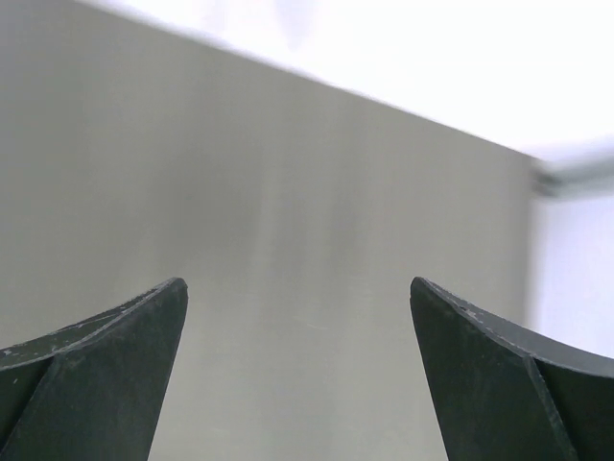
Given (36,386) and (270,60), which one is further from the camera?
(270,60)

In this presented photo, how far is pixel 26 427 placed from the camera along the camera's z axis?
0.064 m

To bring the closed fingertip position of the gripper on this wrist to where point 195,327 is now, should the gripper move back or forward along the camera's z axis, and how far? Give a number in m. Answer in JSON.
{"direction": "forward", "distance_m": 0.101}

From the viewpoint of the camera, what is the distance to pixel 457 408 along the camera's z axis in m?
0.105

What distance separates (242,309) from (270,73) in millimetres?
175

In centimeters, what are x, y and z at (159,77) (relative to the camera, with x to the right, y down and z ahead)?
(-9.8, -10.4, 24.9)

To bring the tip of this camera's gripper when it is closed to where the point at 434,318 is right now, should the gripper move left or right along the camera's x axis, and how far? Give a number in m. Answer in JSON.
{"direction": "right", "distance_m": 0.045}

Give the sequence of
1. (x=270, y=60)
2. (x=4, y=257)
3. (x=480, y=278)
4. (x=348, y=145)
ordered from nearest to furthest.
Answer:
(x=4, y=257)
(x=270, y=60)
(x=348, y=145)
(x=480, y=278)

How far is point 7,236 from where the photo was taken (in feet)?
0.694

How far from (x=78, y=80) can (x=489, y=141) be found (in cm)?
35.1

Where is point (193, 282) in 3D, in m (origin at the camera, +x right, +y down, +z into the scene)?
(-0.076, 0.033, 0.251)

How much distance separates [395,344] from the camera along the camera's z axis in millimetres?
312

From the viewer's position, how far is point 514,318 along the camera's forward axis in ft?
1.215

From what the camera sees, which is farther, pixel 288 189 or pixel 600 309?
pixel 600 309

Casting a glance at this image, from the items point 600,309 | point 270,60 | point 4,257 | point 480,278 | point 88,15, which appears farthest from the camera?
point 600,309

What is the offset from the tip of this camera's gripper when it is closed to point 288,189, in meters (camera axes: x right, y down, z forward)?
(-0.010, -0.053, 0.132)

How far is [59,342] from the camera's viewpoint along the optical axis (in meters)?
0.084

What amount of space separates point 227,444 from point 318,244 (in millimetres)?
153

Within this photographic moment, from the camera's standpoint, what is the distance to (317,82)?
0.296 metres

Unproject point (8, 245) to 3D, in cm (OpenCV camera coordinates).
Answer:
(-17.0, 0.7, 21.2)

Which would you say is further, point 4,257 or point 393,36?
point 393,36

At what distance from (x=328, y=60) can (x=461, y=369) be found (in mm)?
241

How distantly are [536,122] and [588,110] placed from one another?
3.7 centimetres

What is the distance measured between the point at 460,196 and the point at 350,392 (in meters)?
0.201

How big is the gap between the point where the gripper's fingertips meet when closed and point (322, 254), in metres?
0.142

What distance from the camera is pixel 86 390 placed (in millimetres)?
81

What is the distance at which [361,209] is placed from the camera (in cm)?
30.5
